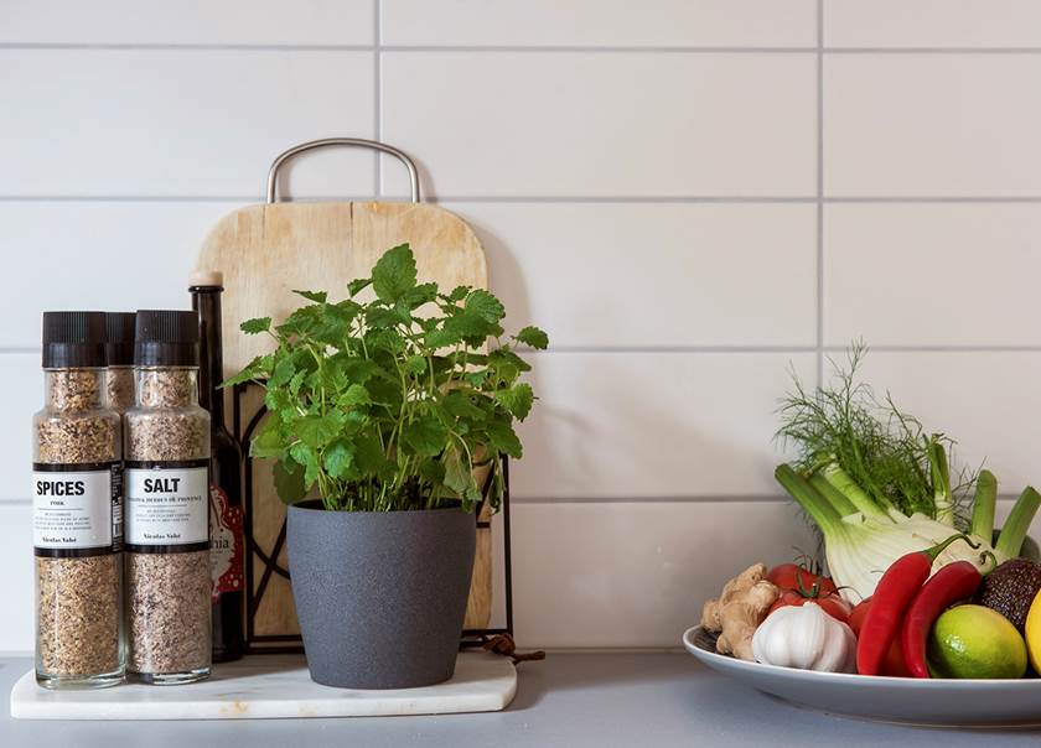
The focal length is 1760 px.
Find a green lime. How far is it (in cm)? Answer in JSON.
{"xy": [975, 645], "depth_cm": 102.7}
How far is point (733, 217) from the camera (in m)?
1.284
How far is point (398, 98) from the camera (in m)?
1.272
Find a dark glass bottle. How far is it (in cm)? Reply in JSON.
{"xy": [222, 477], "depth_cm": 118.5}
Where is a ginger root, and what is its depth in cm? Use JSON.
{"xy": [740, 611], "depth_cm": 112.4}
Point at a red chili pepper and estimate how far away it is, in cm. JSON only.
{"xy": [895, 603], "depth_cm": 104.8}
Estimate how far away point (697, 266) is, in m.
1.284
